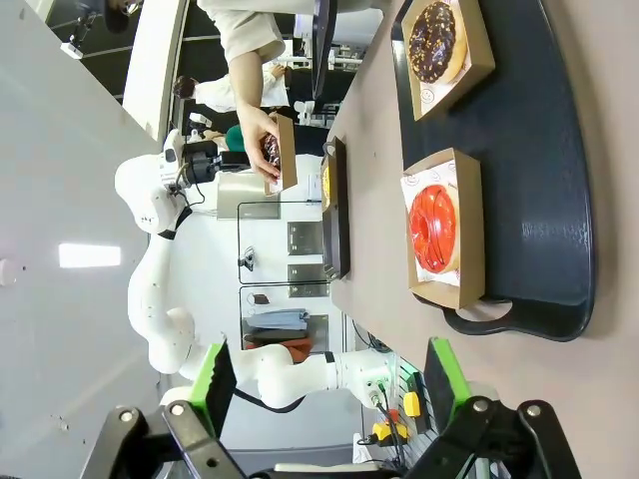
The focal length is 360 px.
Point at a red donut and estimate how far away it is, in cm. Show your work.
Location: (433, 215)
Opposite edges: (432, 185), (435, 272)
Size in the image = sqrt((435 - 432)^2 + (272 - 185)^2) = 87 px
Actual size ≈ 8.7 cm
Distance = focal length * actual size / size in the image = 360 * 8.7 / 87 = 36.0 cm
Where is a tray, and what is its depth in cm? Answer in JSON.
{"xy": [515, 122], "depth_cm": 25.0}
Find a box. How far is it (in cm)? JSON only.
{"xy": [431, 99], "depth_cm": 33.9}
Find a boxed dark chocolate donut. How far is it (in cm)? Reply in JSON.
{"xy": [449, 54], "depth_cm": 29.0}
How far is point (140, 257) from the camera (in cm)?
351.2
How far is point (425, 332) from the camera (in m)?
0.46
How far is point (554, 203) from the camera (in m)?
0.22
